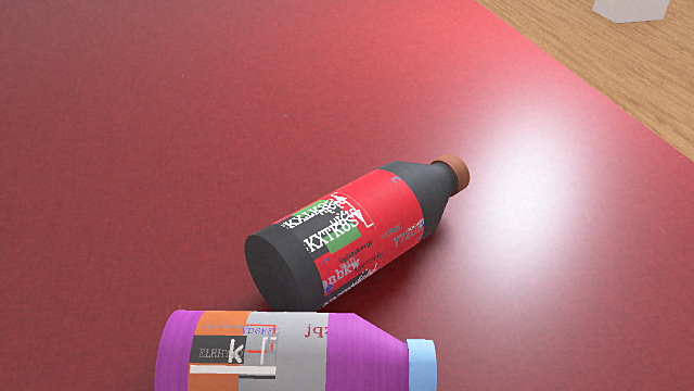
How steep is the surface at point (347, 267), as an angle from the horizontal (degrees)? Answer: 74
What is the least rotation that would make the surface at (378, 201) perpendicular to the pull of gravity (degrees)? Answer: 23
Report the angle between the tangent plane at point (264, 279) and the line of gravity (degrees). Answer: 0
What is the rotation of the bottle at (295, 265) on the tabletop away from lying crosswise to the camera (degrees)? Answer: 42
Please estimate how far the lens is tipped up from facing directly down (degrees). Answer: 53
